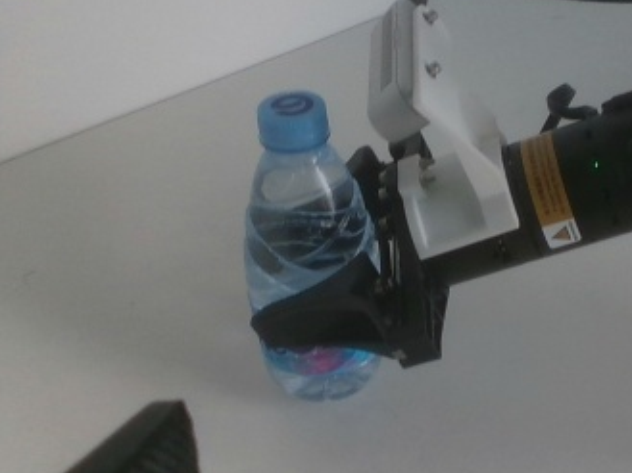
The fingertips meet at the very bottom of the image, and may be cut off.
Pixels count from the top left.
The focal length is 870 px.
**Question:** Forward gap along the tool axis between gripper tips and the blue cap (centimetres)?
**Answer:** 28.5

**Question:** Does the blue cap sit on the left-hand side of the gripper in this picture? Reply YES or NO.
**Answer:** YES

